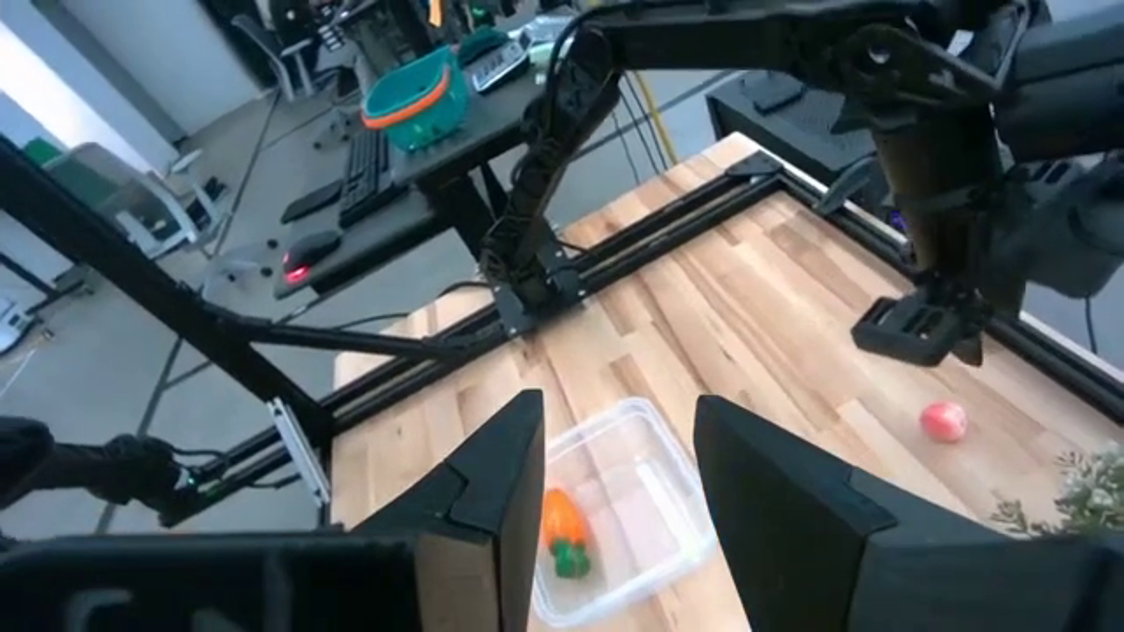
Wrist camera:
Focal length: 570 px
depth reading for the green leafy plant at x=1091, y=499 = 27.1 cm
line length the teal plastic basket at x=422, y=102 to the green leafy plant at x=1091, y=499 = 95.5 cm
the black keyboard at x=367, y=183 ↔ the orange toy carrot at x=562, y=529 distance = 90.1 cm
